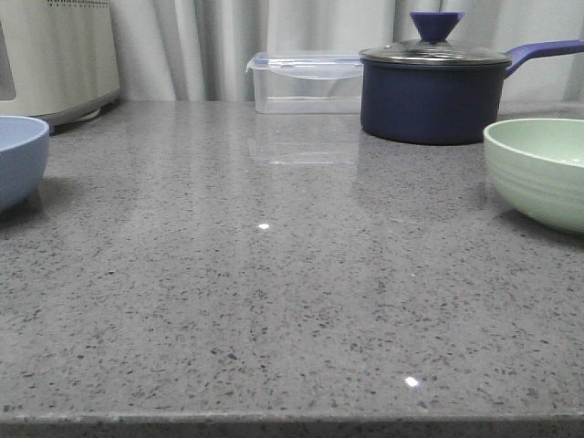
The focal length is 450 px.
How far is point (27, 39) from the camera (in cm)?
48.1
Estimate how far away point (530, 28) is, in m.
0.744
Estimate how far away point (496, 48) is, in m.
0.780
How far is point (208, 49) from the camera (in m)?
0.820
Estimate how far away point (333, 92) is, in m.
0.780
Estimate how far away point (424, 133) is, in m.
0.489
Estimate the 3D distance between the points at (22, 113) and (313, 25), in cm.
49.4
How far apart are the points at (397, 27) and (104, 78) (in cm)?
47.3
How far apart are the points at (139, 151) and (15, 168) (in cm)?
49.7
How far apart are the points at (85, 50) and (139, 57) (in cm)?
15.7
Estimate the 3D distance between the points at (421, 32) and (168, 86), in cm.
42.1
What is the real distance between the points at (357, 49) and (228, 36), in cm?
21.2
